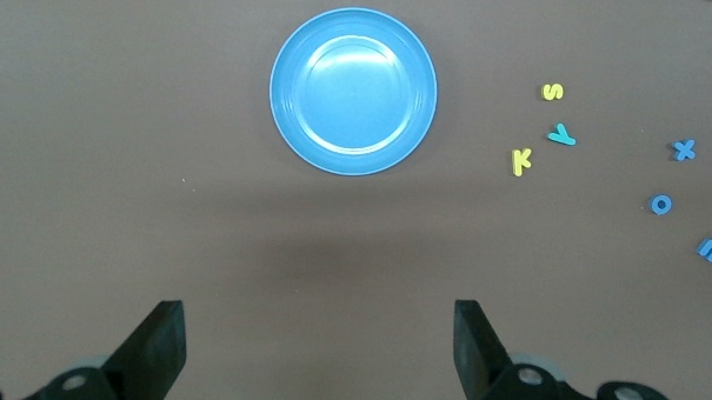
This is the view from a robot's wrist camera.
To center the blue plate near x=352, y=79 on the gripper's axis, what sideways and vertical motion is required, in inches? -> right by 0.5 inches, then up by 3.9 inches
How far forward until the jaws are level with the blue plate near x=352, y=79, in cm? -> around 40.1 centimetres
